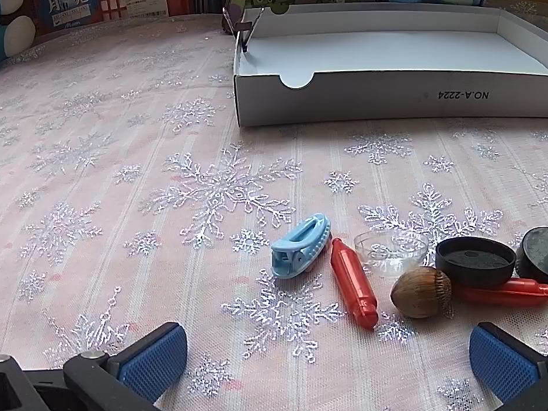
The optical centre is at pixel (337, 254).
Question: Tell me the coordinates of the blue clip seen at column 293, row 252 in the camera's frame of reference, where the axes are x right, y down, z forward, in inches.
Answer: -0.6, 0.5, 6.8

